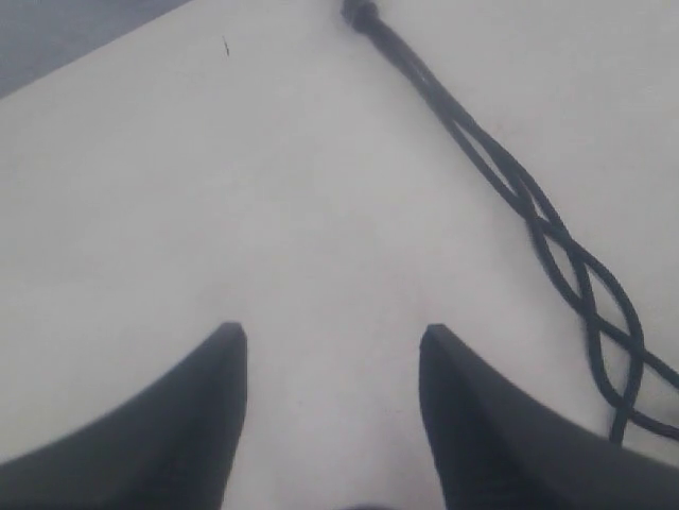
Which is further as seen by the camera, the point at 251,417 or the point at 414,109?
the point at 414,109

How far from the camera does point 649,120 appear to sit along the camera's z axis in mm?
388

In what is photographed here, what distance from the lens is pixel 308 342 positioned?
352mm

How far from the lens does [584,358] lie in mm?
320

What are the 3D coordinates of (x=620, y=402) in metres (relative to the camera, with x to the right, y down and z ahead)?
(0.163, 0.098, 0.304)

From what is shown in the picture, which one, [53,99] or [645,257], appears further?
[53,99]

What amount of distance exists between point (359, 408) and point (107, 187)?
0.280 m

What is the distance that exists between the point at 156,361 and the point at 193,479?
0.306m

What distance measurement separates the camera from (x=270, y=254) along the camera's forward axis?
1.274ft

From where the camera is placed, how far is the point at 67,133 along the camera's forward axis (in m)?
0.481

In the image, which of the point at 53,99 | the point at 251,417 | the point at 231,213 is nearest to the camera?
the point at 251,417

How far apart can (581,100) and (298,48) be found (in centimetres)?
24.6

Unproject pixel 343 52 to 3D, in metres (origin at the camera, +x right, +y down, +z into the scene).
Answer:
(0.005, -0.161, 0.471)

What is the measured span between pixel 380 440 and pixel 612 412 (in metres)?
0.135

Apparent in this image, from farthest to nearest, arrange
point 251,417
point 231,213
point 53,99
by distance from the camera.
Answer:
1. point 53,99
2. point 231,213
3. point 251,417

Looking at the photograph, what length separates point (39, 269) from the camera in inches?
16.43

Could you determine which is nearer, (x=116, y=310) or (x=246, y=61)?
(x=116, y=310)

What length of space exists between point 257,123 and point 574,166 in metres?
0.254

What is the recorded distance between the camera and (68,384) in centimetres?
36.7

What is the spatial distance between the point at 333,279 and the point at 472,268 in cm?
9.7

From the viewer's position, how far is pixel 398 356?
33.8 centimetres

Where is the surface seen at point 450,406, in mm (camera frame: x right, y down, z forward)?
(21, 32, 96)

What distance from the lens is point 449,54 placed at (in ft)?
1.471
